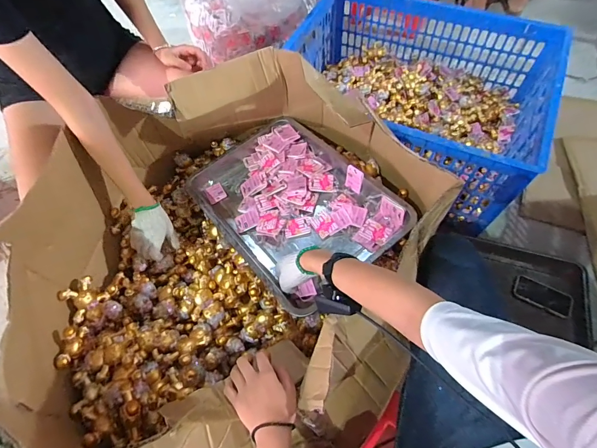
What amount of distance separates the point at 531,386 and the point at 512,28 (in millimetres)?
1219

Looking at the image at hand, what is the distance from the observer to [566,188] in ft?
3.856

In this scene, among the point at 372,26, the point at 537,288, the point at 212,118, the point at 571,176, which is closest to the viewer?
the point at 212,118

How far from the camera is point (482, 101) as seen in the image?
120.1cm

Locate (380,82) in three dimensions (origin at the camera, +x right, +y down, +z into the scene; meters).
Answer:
(0.288, -0.497, 1.203)

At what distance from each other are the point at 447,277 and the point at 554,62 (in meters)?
0.864

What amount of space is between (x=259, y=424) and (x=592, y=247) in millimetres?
1170

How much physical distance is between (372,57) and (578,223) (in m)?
0.937

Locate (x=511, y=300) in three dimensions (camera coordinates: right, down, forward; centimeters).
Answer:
(67.3, 24.1, 107.8)

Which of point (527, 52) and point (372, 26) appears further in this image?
point (372, 26)

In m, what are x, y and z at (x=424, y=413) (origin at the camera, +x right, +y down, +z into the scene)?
(0.182, 0.274, 0.494)

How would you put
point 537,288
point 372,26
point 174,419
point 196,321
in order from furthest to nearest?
point 372,26
point 537,288
point 196,321
point 174,419

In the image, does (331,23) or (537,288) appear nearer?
(537,288)

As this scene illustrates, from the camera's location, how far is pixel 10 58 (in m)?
0.551

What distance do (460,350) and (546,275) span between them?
0.971 metres

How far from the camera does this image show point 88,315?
0.713 meters

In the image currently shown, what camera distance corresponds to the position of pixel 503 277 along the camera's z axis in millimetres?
1101

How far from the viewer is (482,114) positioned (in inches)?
45.79

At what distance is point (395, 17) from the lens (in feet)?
4.099

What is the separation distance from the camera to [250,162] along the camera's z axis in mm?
898

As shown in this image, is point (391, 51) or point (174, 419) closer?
point (174, 419)

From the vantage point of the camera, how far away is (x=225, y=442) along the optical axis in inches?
20.07

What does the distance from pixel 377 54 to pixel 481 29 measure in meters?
0.373
